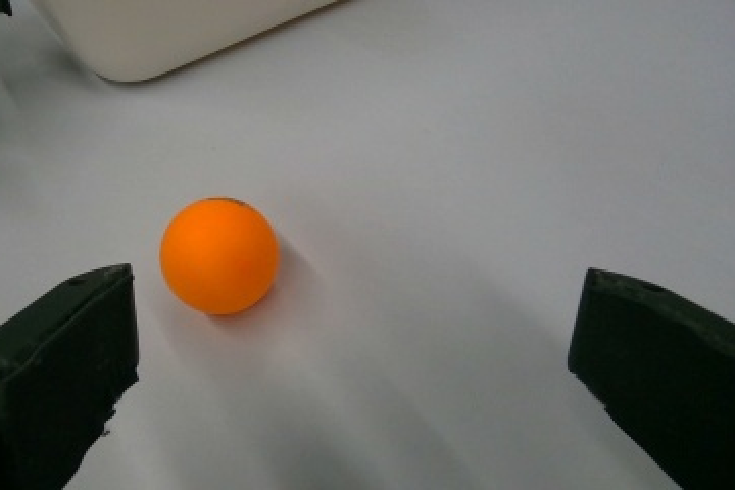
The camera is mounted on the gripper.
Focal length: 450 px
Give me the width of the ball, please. 4.0cm
